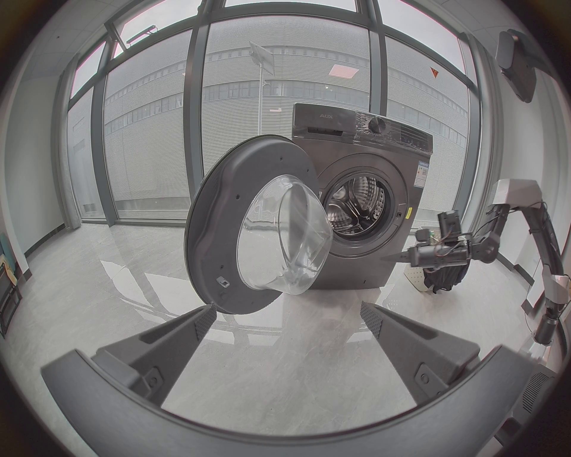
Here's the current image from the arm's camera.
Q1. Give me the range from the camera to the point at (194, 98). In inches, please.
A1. 35

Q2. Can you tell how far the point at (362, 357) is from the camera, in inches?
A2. 18

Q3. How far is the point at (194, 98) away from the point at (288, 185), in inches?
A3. 51

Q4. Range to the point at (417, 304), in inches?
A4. 26

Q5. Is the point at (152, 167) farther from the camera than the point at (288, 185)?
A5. yes

